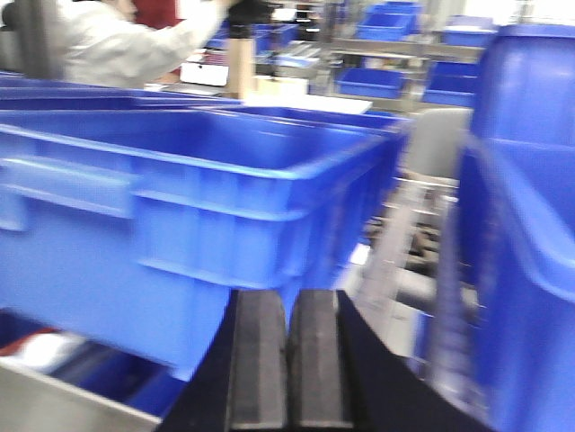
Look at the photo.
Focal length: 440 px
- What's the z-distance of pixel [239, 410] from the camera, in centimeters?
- That's 7.5 cm.
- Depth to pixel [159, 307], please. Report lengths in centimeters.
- Pixel [159, 307] sits about 31.3 cm away.
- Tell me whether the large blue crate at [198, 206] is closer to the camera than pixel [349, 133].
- Yes.
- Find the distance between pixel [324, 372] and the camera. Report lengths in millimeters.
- The depth is 84 mm.
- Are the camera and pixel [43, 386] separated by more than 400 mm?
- No.
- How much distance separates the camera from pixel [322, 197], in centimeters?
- About 34.6 cm from the camera.
